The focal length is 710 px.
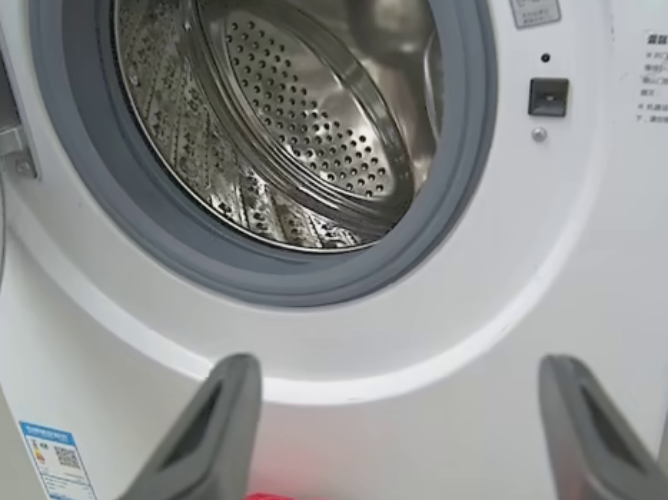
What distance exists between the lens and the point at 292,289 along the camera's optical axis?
0.553 m

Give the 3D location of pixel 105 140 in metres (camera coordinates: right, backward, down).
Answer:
(-0.182, -0.589, -0.086)

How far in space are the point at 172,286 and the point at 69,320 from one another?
0.110 meters

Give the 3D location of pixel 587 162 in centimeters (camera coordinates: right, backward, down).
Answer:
(15.3, -42.7, -5.4)

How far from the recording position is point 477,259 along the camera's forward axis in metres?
0.485

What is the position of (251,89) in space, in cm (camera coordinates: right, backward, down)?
(-10.4, -92.2, -20.0)

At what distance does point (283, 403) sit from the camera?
580 mm

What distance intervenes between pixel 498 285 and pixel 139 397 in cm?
35.1

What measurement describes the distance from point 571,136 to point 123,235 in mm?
364

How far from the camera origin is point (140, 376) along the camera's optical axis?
2.074ft

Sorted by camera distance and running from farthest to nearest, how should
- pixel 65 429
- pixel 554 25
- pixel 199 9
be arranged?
pixel 199 9 > pixel 65 429 > pixel 554 25

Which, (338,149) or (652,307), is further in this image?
(338,149)

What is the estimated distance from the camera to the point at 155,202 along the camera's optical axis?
1.992 ft

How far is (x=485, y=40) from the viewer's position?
0.430m

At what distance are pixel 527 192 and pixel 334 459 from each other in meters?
0.283

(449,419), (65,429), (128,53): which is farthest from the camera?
(65,429)

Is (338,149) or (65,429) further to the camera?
(338,149)

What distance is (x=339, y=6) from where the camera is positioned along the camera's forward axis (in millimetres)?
843

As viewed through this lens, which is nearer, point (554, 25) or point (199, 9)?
point (554, 25)

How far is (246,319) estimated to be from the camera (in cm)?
58.4

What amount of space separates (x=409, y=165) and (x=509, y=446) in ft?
1.435

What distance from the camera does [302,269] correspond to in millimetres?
558
